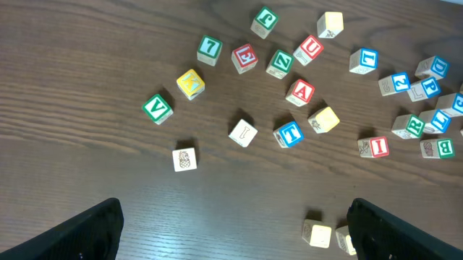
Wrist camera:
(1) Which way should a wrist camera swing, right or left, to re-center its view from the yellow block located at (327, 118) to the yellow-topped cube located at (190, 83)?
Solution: left
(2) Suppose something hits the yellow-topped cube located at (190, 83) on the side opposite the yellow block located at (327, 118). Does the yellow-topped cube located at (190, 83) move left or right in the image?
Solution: right
